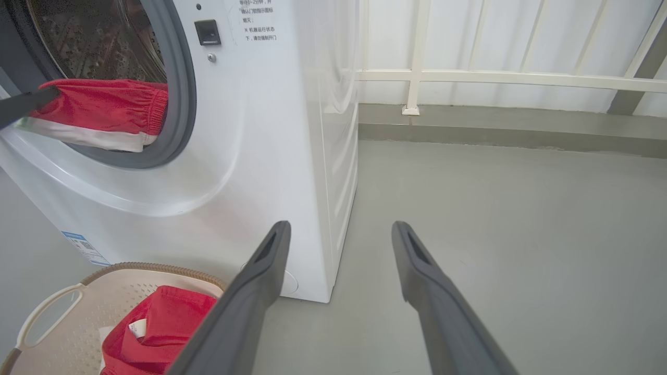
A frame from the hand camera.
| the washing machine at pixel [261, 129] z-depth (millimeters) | 284 |
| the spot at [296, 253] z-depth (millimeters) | 410 |
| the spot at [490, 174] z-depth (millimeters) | 850 |
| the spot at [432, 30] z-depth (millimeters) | 986 |
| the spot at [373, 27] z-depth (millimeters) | 1007 |
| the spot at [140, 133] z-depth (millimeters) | 334 |
